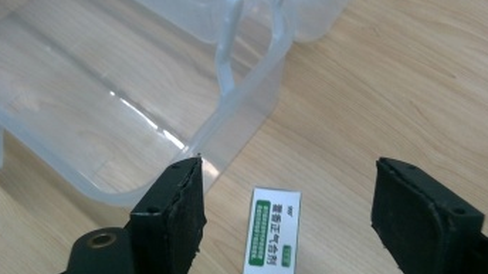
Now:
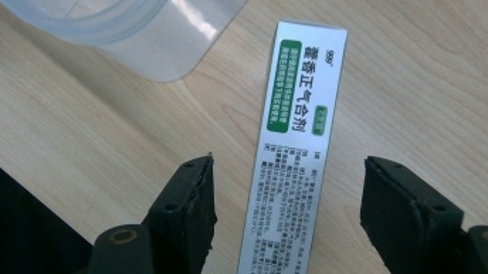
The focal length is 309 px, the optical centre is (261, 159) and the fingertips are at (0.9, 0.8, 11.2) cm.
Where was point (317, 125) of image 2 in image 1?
[284, 259]
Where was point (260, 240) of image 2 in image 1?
out of view
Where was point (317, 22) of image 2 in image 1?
[282, 182]
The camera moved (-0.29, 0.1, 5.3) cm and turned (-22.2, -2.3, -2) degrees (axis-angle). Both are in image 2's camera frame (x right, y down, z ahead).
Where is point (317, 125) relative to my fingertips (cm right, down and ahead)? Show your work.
Match in image 1: (284, 259)
Lens distortion: small
Corrected for the turn = (284, 259) rotated by (22.2, 2.3, 2) degrees = (294, 137)
Parallax in x = 294 - 317 = -23 px
Pixels from centre = 294 - 261 = 33 px
Depth = (focal length * move right - pixels from centre * move ahead) / parallax = (309 * (-0.29) - 33 * 5.3) / (-23) = (-89.61 - 174.9) / (-23) = -264.51 / (-23) = 11.5 cm
Right of the camera = (x - centre x) * depth / focal length = (317 - 261) * 11.5 / 309 = 2.1 cm
Down from the camera = (y - centre y) * depth / focal length = (125 - 159) * 11.5 / 309 = -1.3 cm
From the fingertips = (right, down, depth) - fingertips = (2.1, -1.3, 11.5) - (0.9, 0.8, 11.2) = (1.2, -2.1, 0.3) cm
Is that point where the fingertips would close? no
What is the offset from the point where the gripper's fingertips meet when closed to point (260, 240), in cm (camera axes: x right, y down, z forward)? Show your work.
Match in image 1: out of view, so can't triangulate
Depth by eye ~ 11.9 cm
Right of the camera = (x - centre x) * depth / focal length = (260 - 261) * 11.9 / 309 = 0.0 cm
Down from the camera = (y - centre y) * depth / focal length = (240 - 159) * 11.9 / 309 = 3.1 cm
From the fingertips = (right, down, depth) - fingertips = (0.0, 3.1, 11.9) - (0.9, 0.8, 11.2) = (-0.9, 2.3, 0.7) cm
Is that point where the fingertips would close? no
